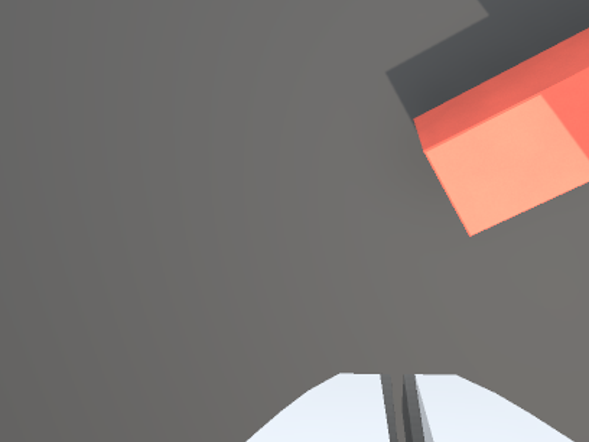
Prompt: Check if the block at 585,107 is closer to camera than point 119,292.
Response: yes

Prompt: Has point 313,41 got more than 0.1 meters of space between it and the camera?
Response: yes

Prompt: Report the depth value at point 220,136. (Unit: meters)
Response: 0.280 meters

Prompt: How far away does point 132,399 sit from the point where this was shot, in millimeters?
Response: 357 millimeters

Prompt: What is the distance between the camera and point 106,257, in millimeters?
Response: 314 millimeters

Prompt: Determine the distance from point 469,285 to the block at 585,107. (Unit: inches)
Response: 4.5 inches

